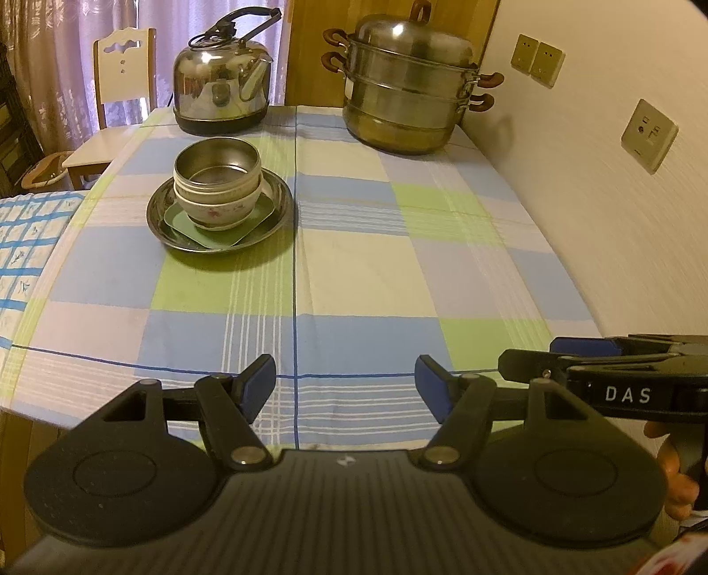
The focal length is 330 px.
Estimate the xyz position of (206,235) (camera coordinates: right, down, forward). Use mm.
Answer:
(-192, -63, 425)

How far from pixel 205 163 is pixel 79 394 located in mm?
338

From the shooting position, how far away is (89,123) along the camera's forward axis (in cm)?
129.0

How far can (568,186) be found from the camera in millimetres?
488

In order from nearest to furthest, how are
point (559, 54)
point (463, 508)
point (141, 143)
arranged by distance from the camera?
1. point (463, 508)
2. point (559, 54)
3. point (141, 143)

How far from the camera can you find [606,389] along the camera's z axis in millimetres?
100

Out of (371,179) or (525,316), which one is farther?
(371,179)

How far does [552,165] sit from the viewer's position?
1.719 feet

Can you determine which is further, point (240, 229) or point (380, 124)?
point (380, 124)

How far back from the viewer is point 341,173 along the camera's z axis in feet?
1.882

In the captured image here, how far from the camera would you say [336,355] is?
34.3 cm

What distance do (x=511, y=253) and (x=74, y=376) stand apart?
2.102ft

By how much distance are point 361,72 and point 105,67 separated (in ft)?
4.905

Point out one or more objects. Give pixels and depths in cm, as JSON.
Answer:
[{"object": "steel kettle", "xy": [221, 89], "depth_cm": 54.9}, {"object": "chair", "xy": [120, 89], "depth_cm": 117.0}, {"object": "checked tablecloth", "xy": [376, 274], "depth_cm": 42.5}, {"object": "small green square plate", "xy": [221, 239], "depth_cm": 42.6}, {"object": "stacked steamer pot", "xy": [412, 89], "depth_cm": 53.9}, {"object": "round steel plate", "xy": [157, 212], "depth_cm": 40.9}]

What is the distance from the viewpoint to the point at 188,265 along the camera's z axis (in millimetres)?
390

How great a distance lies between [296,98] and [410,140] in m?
0.354

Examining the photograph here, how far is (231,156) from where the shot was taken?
419 mm

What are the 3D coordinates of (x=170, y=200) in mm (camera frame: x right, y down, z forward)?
(-263, -120, 434)
